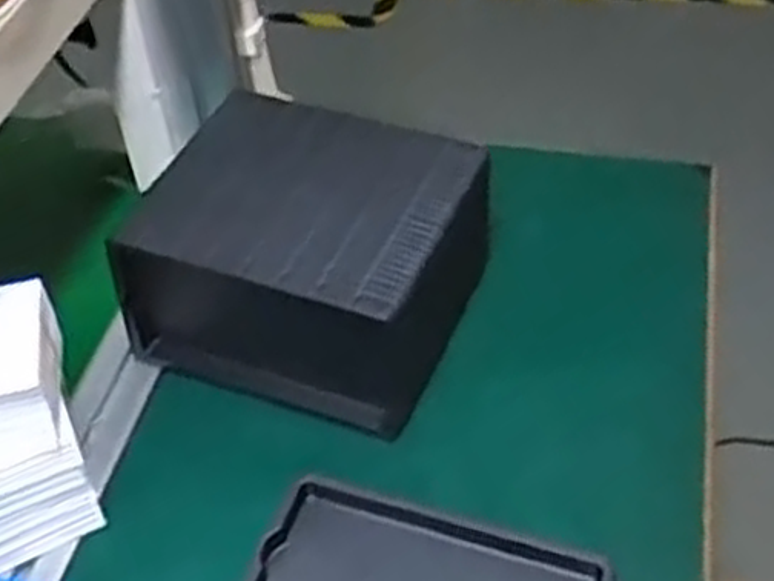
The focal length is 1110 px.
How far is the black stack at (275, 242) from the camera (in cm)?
61.5
